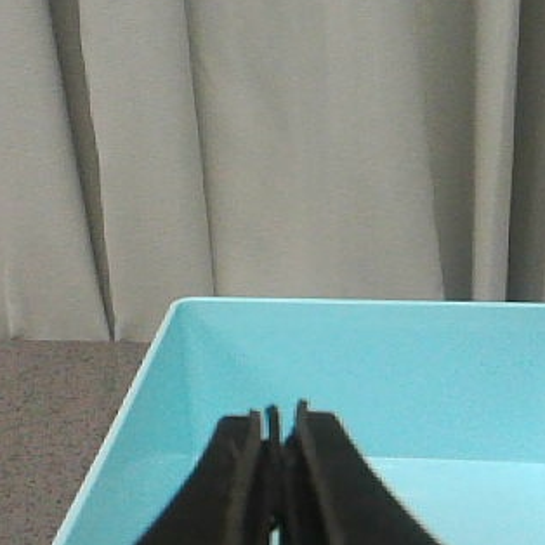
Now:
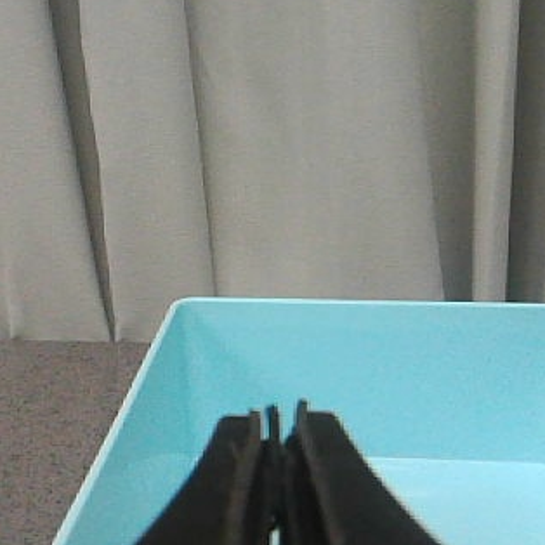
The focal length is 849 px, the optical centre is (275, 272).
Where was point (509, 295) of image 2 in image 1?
[509, 295]
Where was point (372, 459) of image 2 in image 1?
[372, 459]
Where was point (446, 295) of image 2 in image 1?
[446, 295]
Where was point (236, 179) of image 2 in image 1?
[236, 179]
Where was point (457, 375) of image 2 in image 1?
[457, 375]
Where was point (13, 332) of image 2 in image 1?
[12, 331]
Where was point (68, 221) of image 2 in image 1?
[68, 221]
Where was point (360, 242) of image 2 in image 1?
[360, 242]
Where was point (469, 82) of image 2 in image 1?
[469, 82]
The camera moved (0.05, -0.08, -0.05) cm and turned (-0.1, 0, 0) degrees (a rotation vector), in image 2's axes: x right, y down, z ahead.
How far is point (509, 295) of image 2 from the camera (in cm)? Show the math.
Same point in image 1: (509, 295)
Lens distortion: small
Without the rotation = (509, 295) rotated by (0.1, 0, 0) degrees = (509, 294)
Disparity in y = 294 - 295 = -1 px, too small to triangulate
Depth by eye ≈ 70.5 cm
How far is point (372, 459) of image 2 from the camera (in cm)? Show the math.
Same point in image 1: (372, 459)
Lens distortion: small
Without the rotation = (372, 459) rotated by (0.1, 0, 0) degrees = (372, 457)
Disparity in y = 457 - 459 = -2 px, too small to triangulate
Depth by eye ≈ 51.7 cm
